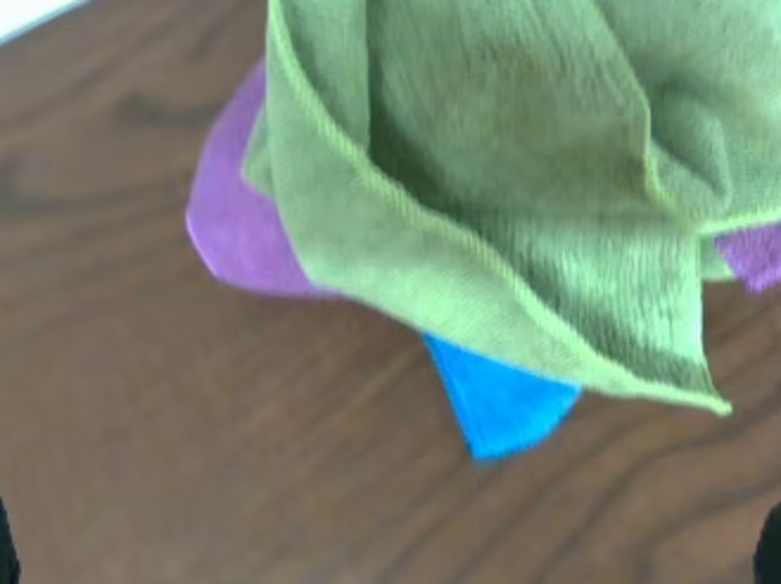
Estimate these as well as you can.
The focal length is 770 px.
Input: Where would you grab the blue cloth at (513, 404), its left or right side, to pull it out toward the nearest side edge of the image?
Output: right
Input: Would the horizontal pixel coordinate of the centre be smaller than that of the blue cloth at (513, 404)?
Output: yes
